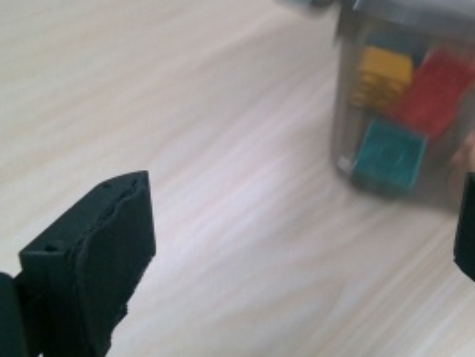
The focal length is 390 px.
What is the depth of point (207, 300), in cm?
19.7
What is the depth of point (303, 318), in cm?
19.3
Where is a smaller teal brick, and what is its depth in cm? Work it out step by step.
Position in the image: (389, 155)
Edges: (360, 147), (417, 168)
Size in the image = sqrt((417 - 360)^2 + (168 - 147)^2) = 61 px
Real size: about 3.3 cm
Depth = focal length * real size / size in the image = 390 * 3.3 / 61 = 21.1 cm
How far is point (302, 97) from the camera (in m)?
0.272
